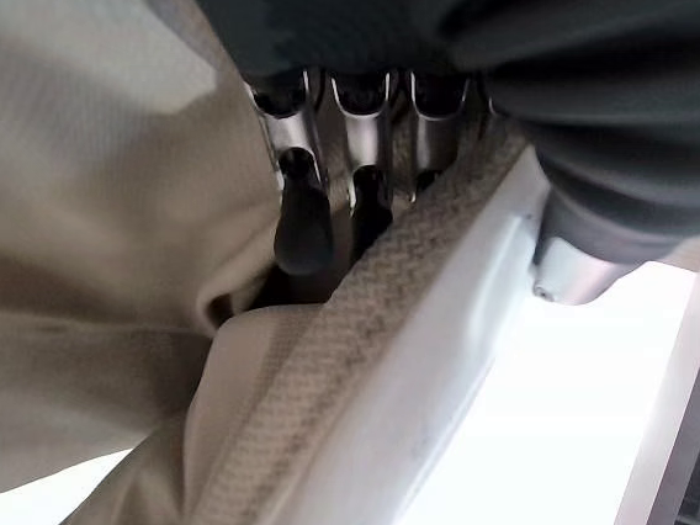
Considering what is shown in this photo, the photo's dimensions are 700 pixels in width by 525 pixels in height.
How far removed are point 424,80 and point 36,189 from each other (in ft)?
0.413

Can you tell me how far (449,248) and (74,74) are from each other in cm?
11.5

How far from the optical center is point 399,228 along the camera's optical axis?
0.094 metres

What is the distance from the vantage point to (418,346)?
0.279ft

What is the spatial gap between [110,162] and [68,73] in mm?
27

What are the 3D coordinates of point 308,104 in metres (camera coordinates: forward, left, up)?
(0.100, 0.010, 0.040)

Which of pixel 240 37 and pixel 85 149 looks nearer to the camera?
pixel 240 37

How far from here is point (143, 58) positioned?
0.388ft

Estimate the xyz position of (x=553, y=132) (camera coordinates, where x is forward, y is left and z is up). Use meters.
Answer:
(0.064, -0.034, 0.022)

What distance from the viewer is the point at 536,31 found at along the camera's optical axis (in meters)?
0.049

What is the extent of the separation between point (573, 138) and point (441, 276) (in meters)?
0.037

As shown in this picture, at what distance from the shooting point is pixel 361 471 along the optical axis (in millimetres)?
81

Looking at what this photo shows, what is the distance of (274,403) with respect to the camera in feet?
0.296

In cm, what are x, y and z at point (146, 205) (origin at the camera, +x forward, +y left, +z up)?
(14.6, 7.3, 2.0)

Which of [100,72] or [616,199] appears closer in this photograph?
[616,199]

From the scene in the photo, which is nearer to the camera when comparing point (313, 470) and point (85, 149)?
point (313, 470)

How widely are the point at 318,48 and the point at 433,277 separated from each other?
0.051 meters

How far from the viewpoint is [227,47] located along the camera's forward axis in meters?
0.082

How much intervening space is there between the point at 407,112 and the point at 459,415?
81 millimetres

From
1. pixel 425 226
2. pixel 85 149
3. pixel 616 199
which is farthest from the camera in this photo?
pixel 85 149

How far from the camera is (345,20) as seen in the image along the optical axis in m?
0.067

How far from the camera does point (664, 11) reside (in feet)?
0.132

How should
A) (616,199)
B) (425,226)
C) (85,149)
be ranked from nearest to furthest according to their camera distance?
(616,199) → (425,226) → (85,149)
